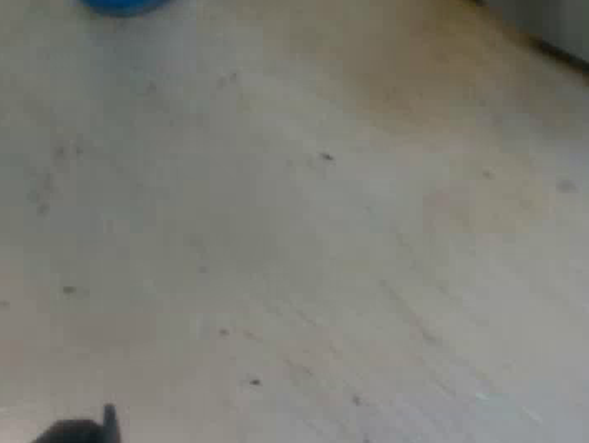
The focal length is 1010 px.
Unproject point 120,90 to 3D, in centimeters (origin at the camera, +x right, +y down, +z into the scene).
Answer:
(-6.6, -5.0, 40.0)

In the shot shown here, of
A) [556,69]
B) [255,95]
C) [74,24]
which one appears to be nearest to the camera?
[556,69]

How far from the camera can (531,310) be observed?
32.2 cm

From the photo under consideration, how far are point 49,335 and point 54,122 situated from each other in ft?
0.285

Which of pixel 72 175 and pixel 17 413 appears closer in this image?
pixel 17 413

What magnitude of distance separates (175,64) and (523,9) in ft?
0.444

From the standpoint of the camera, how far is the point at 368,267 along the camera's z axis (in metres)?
0.343

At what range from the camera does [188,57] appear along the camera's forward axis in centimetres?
39.8

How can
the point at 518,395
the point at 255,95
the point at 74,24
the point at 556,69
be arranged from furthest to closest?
1. the point at 74,24
2. the point at 255,95
3. the point at 556,69
4. the point at 518,395

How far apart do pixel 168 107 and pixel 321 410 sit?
0.441 feet

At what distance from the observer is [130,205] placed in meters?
0.378

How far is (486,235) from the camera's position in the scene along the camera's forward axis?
337 mm

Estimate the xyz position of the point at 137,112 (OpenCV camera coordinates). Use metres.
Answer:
(-0.059, -0.041, 0.394)

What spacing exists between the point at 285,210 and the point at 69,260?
3.22 inches

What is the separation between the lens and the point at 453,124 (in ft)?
1.169

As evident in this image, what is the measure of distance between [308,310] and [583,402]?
0.095 meters

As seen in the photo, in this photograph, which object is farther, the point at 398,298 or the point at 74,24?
the point at 74,24

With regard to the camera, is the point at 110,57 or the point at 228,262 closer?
the point at 228,262

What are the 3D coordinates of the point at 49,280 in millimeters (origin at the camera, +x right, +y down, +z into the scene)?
(-88, 22, 374)

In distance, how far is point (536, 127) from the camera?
0.347 meters

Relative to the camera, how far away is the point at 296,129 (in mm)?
373

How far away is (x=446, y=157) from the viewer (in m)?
0.352

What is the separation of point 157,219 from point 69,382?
0.065m
